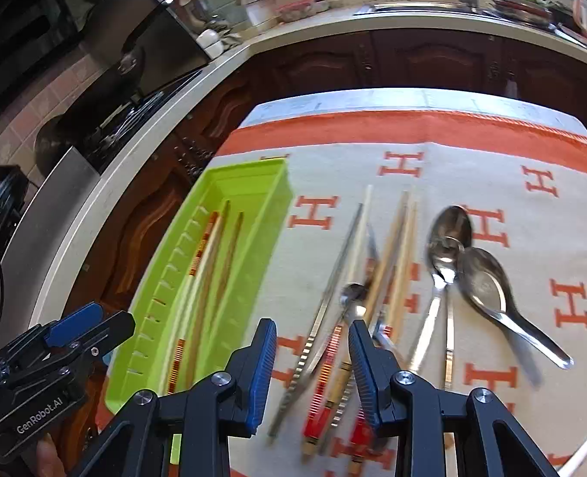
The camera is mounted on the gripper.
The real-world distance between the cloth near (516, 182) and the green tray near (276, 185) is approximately 26.2 cm.
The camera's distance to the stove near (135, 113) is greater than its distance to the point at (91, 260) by 20.6 cm.
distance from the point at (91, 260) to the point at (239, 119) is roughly 52.5 cm
